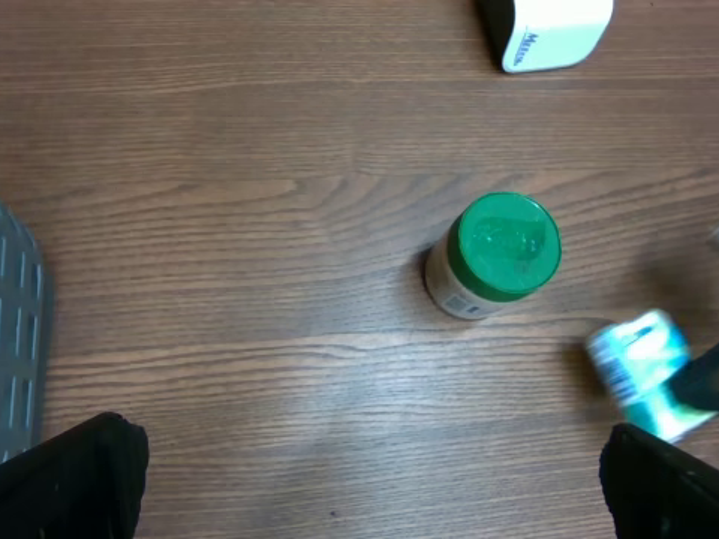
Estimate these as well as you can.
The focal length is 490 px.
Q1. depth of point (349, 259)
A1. Point (349, 259) sits about 364 millimeters away.

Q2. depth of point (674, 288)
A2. Point (674, 288) sits about 386 millimeters away.

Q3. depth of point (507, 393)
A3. Point (507, 393) sits about 348 millimeters away.

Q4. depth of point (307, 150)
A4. Point (307, 150) sits about 386 millimeters away.

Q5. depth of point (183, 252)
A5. Point (183, 252) sits about 352 millimeters away.

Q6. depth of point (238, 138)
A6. Point (238, 138) sits about 382 millimeters away.

